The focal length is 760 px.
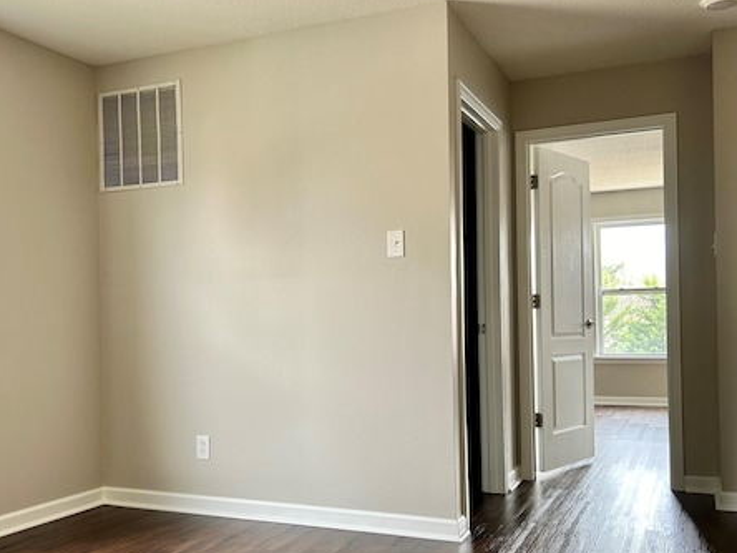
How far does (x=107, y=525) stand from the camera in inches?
141

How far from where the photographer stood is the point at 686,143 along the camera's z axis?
451 centimetres

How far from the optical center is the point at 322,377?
3647mm

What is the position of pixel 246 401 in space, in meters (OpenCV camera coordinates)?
(-0.62, 0.63, 3.80)

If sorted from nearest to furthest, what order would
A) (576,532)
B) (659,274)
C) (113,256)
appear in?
(576,532) → (113,256) → (659,274)

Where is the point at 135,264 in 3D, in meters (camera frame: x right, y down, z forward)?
(-1.27, -0.06, 4.09)

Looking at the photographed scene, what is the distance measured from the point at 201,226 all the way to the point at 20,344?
107cm

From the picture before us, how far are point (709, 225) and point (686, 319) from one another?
542mm

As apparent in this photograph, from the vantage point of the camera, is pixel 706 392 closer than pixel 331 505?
No

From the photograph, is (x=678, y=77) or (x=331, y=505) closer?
(x=331, y=505)

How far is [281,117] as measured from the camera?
12.5 ft

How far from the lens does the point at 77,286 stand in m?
4.00

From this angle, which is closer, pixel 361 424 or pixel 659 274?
pixel 361 424

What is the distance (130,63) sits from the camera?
4.14 m

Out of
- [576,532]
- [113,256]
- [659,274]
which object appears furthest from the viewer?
[659,274]

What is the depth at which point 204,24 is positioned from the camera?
3660 millimetres

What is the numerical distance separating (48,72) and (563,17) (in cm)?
258

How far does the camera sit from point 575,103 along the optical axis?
473 centimetres

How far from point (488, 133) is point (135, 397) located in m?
2.47

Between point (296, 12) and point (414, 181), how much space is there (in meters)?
0.95

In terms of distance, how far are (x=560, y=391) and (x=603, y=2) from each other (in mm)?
2346

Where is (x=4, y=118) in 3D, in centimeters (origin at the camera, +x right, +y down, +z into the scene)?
(-175, -76, 358)

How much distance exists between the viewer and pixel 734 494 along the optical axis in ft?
13.0
